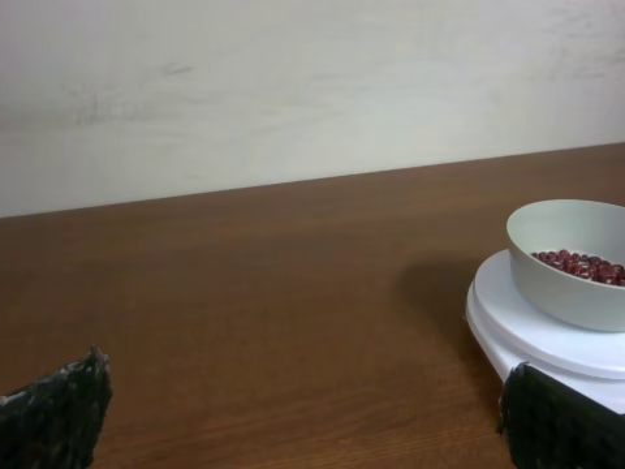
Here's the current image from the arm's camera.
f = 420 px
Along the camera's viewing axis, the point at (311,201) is 57 cm out.
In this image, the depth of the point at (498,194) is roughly 56 cm.
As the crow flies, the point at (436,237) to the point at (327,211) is 14 cm.
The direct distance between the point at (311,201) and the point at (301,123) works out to 12 cm.
